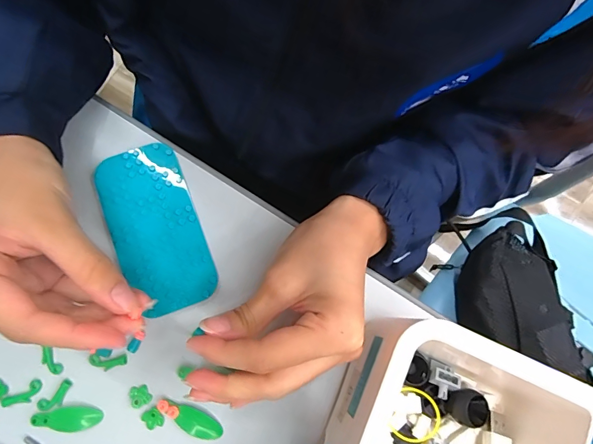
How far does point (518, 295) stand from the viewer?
0.52 m

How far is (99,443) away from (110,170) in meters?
0.19

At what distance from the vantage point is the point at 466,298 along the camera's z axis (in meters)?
0.52

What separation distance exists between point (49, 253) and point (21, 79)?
108mm

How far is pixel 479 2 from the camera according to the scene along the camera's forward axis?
0.657ft

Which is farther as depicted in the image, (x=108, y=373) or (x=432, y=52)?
(x=108, y=373)

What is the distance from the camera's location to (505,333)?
1.622 feet

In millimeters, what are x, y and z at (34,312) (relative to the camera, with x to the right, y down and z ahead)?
(-119, 41, 155)

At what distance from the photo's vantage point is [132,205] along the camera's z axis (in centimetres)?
26.4

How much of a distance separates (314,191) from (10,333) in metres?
0.23

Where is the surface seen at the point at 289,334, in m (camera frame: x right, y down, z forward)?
(-0.005, 0.058, 0.186)

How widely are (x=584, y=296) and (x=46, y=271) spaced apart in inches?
28.15

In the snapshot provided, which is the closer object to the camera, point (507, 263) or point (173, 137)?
point (173, 137)

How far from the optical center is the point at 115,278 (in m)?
0.18

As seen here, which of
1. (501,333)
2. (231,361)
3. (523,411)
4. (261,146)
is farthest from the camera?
(501,333)

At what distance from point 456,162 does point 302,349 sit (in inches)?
7.55

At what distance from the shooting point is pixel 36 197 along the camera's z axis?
0.560 feet

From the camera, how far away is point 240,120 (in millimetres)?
306

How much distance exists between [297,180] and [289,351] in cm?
16.9

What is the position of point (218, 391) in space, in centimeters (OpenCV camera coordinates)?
(-4.4, 9.3, 19.7)

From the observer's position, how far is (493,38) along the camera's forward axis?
0.21 m

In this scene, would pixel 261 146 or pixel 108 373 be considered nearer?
pixel 108 373

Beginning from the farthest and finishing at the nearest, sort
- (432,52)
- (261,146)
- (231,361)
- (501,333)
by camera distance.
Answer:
(501,333), (261,146), (432,52), (231,361)
